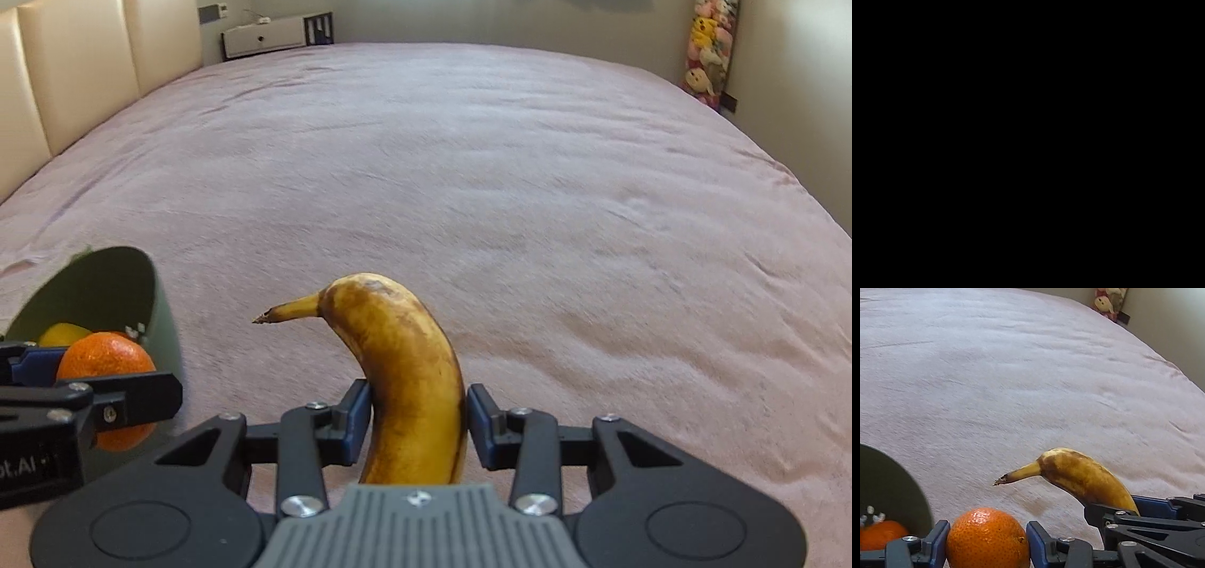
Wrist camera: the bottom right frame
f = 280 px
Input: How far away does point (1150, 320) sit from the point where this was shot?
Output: It's roughly 2108mm from the lens.
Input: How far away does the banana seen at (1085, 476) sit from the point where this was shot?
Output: It's roughly 231mm from the lens.
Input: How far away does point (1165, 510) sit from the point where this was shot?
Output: It's roughly 207mm from the lens.
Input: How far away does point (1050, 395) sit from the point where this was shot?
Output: It's roughly 526mm from the lens.
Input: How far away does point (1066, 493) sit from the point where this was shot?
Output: It's roughly 341mm from the lens.
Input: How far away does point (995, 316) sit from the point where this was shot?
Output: It's roughly 879mm from the lens.
